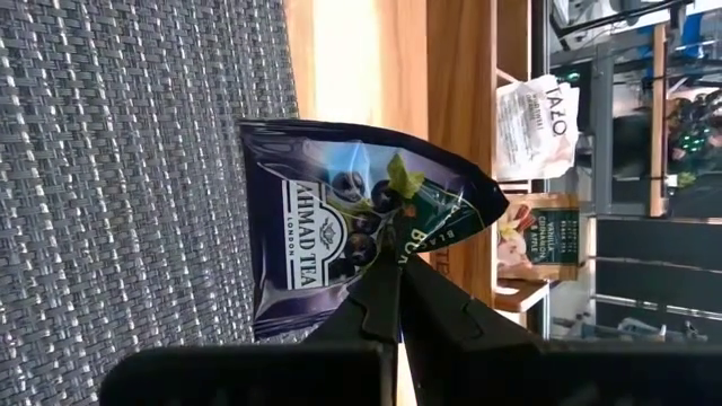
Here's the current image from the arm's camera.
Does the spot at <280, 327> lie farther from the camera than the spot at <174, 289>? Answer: no
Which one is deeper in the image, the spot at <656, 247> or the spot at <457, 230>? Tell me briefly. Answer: The spot at <656, 247> is the farther one.
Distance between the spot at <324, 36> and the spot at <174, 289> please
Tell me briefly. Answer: 5.6 inches
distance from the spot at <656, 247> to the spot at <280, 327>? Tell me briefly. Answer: About 155.0 inches, straight-line.
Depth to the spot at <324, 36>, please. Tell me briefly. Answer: 7.6 inches, roughly.
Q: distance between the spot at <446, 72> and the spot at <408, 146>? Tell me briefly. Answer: roughly 7.1 inches
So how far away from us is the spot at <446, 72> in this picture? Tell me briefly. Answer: Approximately 10.1 inches.
